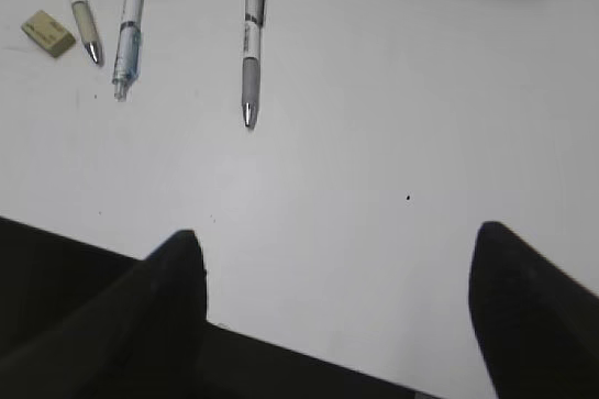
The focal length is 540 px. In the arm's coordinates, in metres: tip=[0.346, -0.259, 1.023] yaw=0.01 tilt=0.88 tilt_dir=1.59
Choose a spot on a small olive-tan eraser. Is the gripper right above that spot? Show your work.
Small olive-tan eraser: at (44, 30)
Where the gripper would land: (339, 361)
Gap right in the image ≈ -0.216 m
Gap up in the image ≈ 0.233 m
Image right, in the arm's axes = (cos(yaw), sin(yaw)) = (cos(0.01), sin(0.01)) = (1.000, 0.010)
Image up, in the arm's axes = (-sin(yaw), cos(yaw)) = (-0.010, 1.000)
Move = gap right * image right + gap up * image up = -0.216 * (1.000, 0.010) + 0.233 * (-0.010, 1.000) = (-0.218, 0.231) m
New position = tip + move = (0.346, -0.259) + (-0.218, 0.231) = (0.128, -0.028) m
Distance to move = sqrt((-0.218)^2 + 0.231^2) = 0.318 m
Lined up (within 0.02 m)? 0.318 >= 0.02, so no
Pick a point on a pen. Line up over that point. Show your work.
Pen: at (130, 30)
Where the gripper would land: (339, 361)
Gap right in the image ≈ -0.156 m
Gap up in the image ≈ 0.238 m
Image right, in the arm's axes = (cos(yaw), sin(yaw)) = (cos(0.01), sin(0.01)) = (1.000, 0.010)
Image up, in the arm's axes = (-sin(yaw), cos(yaw)) = (-0.010, 1.000)
Move = gap right * image right + gap up * image up = -0.156 * (1.000, 0.010) + 0.238 * (-0.010, 1.000) = (-0.158, 0.236) m
New position = tip + move = (0.346, -0.259) + (-0.158, 0.236) = (0.188, -0.023) m
Distance to move = sqrt((-0.158)^2 + 0.236^2) = 0.284 m
Lined up before the move (within 0.02 m)? 0.284 >= 0.02, so no
